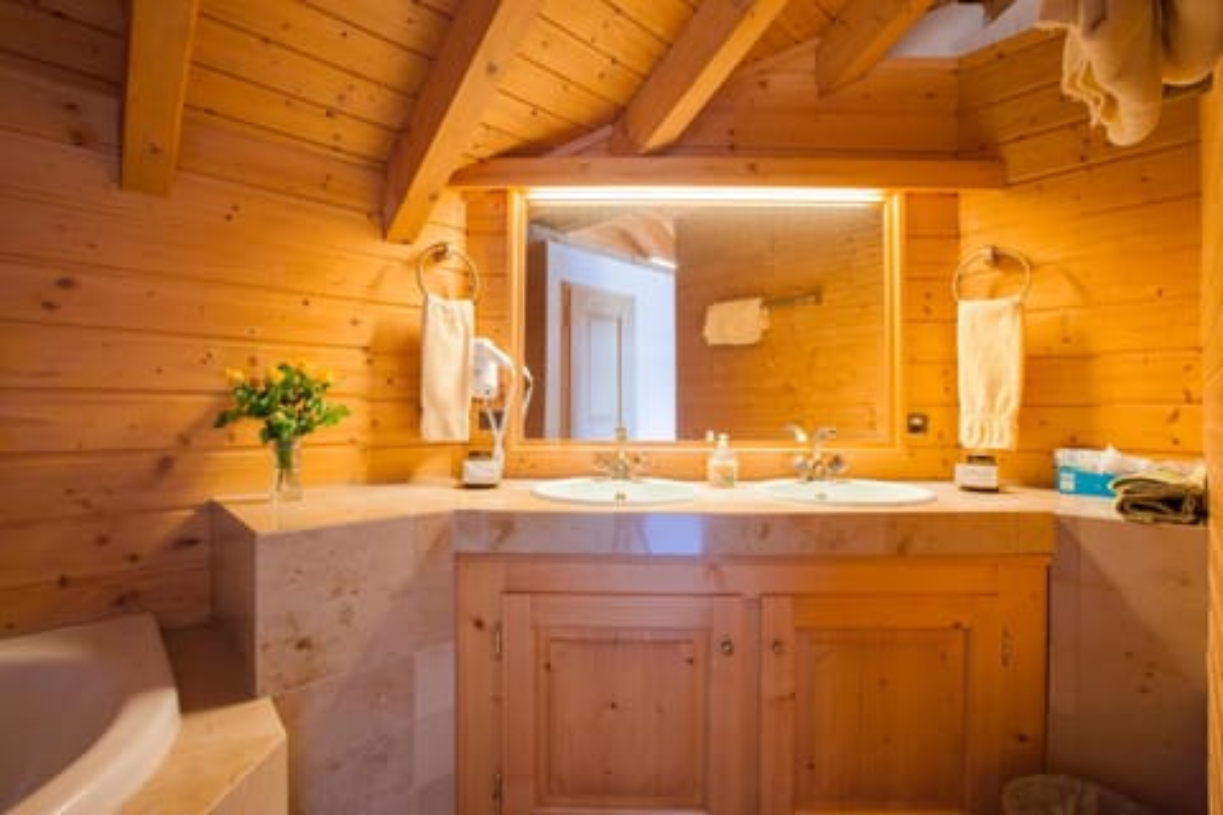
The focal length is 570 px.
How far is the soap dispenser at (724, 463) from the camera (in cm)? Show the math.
Edges: (722, 432), (722, 487)
Real size ≈ 17.5 cm
Size in pixels = 487 - 432 = 55 px
Distance from the camera = focal length · real size / size in pixels = 570 · 17.5 / 55 = 181.4 cm
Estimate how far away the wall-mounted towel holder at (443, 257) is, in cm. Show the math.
Edges: (416, 272), (479, 272)
Real size ≈ 21.2 cm
Size in pixels = 479 - 416 = 63 px
Distance from the camera = focal length · real size / size in pixels = 570 · 21.2 / 63 = 191.8 cm
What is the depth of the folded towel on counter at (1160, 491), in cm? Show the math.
Edges: (1113, 497), (1208, 494)
Real size ≈ 22.0 cm
Size in pixels = √((1208 - 1113)² + (497 - 494)²) = 95 px
Distance from the camera = focal length · real size / size in pixels = 570 · 22.0 / 95 = 132.0 cm
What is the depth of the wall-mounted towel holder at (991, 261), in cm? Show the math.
Edges: (952, 274), (1031, 271)
Real size ≈ 26.3 cm
Size in pixels = √((1031 - 952)² + (274 - 271)²) = 79 px
Distance from the camera = focal length · real size / size in pixels = 570 · 26.3 / 79 = 189.8 cm
